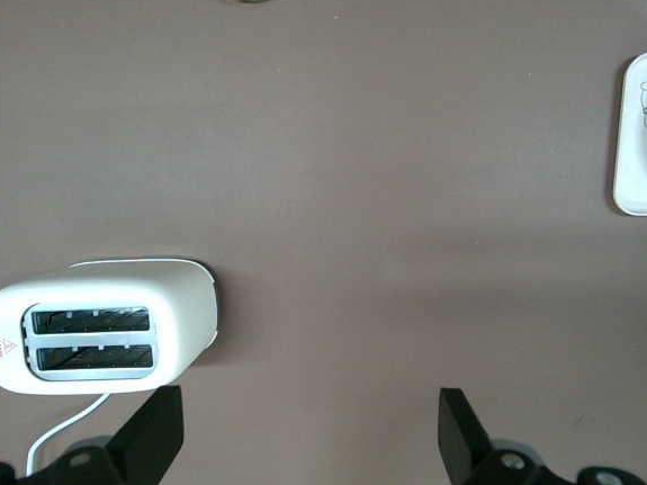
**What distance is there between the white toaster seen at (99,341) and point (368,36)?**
20.0 inches

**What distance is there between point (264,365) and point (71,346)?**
10.0 inches

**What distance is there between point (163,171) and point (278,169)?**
6.3 inches

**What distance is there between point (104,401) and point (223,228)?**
12.4 inches

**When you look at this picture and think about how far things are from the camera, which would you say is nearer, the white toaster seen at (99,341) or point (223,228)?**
The white toaster seen at (99,341)

